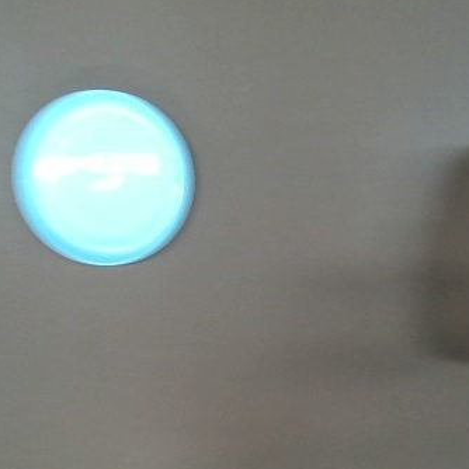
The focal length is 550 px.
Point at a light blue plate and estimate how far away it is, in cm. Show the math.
Pixel: (103, 162)
Edge pixels: (13, 177), (193, 177)
Size in pixels = 193 - 13 = 180 px
Actual size ~ 19.4 cm
Distance = focal length * actual size / size in pixels = 550 * 19.4 / 180 = 59.3 cm
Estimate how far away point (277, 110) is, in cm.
59.7
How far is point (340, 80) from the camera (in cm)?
59.5
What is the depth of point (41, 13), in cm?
56.7
